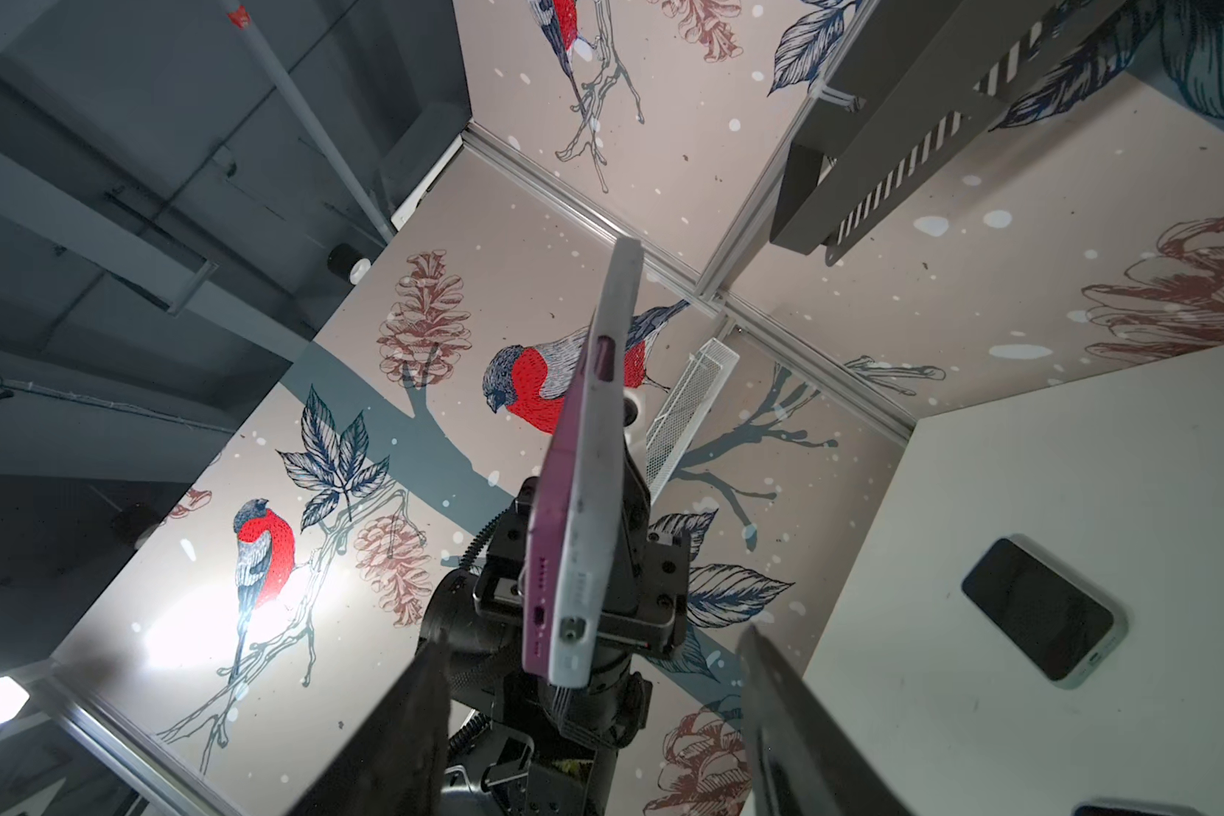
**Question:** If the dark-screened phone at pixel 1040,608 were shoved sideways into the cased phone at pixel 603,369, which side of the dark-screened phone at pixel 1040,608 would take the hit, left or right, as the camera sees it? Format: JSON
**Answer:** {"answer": "left"}

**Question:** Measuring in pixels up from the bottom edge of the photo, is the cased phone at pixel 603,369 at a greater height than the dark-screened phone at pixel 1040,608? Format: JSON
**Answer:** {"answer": "yes"}

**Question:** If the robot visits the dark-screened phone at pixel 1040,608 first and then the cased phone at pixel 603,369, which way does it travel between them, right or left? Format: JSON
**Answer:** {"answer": "left"}

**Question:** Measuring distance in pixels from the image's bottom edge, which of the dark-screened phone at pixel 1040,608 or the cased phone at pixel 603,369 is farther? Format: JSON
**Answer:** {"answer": "the cased phone"}

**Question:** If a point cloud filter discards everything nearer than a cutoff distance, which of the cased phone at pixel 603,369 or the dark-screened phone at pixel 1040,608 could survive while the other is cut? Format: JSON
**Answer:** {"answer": "the dark-screened phone"}

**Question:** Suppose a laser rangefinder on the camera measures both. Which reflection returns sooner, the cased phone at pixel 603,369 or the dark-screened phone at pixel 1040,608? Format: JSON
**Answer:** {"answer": "the cased phone"}

